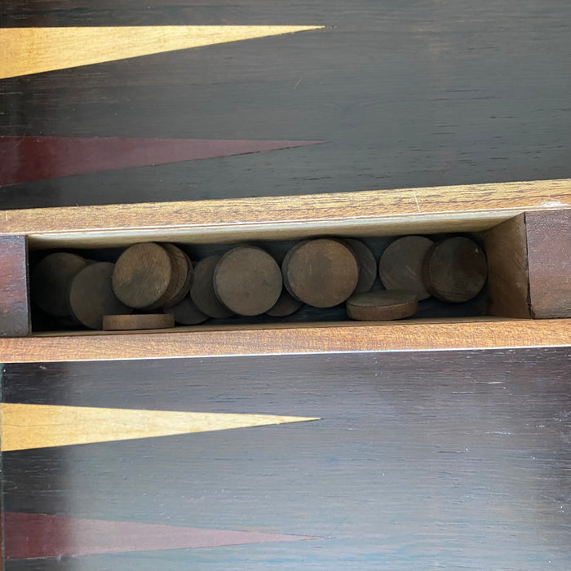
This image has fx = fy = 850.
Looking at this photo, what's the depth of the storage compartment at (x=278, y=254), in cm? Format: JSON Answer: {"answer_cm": 35.9}
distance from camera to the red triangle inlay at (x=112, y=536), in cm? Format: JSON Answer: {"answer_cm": 35.3}
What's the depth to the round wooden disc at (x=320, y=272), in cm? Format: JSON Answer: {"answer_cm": 34.3}
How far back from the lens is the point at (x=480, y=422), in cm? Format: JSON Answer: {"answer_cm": 34.3}
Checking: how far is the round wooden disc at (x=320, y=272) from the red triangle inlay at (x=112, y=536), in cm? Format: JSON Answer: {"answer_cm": 14.0}
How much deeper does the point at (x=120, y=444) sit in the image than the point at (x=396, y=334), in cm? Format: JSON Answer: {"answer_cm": 6.7}
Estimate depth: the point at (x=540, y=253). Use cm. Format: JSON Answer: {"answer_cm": 29.4}
